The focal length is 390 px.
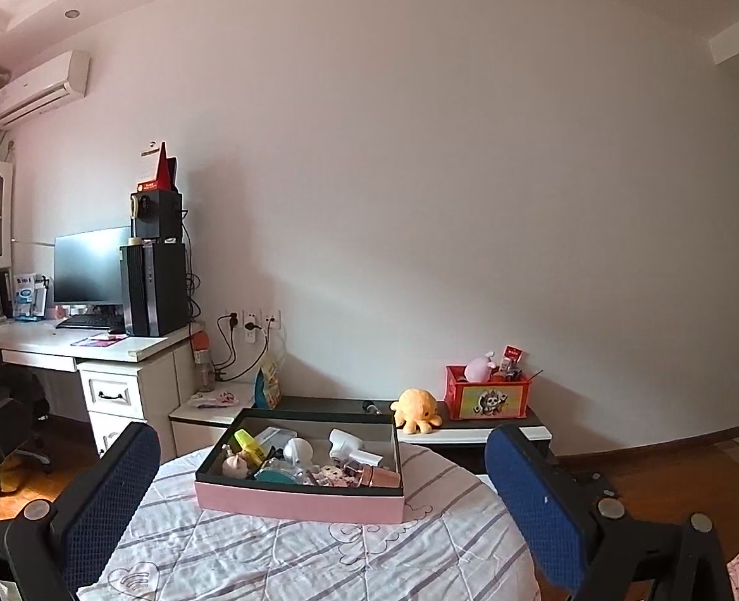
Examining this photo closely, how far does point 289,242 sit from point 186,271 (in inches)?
19.68

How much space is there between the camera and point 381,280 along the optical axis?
1.647 m

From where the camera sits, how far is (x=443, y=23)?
1.522 meters

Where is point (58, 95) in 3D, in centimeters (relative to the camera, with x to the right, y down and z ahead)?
(-171.2, -122.1, 146.0)

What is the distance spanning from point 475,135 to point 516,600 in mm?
1677

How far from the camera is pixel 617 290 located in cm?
162.5

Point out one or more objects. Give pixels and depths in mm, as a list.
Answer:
- yellow highlighter [250,445]: 551 mm
- striped bedspread [302,599]: 313 mm

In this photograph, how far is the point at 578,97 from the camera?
60.79 inches

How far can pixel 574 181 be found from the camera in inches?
62.49

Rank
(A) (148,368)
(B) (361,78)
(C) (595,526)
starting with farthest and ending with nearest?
(B) (361,78), (A) (148,368), (C) (595,526)

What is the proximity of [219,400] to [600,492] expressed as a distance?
1.782 meters

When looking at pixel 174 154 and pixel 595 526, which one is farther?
pixel 174 154

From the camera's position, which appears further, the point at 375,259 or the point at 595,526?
the point at 375,259

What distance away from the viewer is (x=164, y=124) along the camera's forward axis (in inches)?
62.59

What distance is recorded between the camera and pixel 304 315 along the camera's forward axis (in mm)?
1668

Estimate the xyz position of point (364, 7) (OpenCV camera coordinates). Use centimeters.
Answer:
(2.7, -143.3, 151.8)

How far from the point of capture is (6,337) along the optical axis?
1223 millimetres

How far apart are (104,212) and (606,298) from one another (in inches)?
99.87
